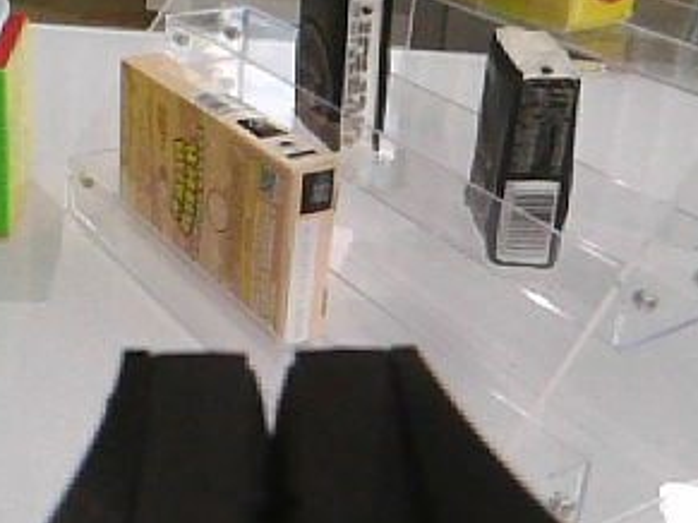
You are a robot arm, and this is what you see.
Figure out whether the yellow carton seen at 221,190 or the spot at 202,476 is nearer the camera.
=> the spot at 202,476
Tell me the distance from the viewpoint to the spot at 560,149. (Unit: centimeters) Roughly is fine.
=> 42 centimeters
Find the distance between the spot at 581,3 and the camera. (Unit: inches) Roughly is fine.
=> 18 inches
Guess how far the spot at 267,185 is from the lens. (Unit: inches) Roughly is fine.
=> 19 inches
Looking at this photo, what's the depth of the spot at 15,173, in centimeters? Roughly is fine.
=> 58 centimeters
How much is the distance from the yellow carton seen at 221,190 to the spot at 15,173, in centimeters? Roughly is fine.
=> 13 centimeters
